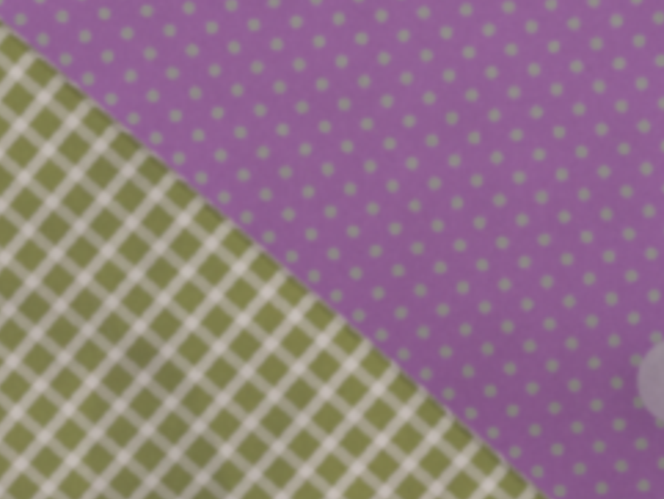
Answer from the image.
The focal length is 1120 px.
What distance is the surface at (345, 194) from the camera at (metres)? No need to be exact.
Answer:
about 1.15 m
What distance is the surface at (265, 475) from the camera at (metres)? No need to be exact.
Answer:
about 0.49 m
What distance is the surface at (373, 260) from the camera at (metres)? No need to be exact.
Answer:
about 1.15 m
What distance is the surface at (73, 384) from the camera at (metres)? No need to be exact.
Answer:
about 0.50 m
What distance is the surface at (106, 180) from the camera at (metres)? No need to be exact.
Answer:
about 0.50 m
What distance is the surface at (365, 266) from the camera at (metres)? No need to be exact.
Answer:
about 1.15 m
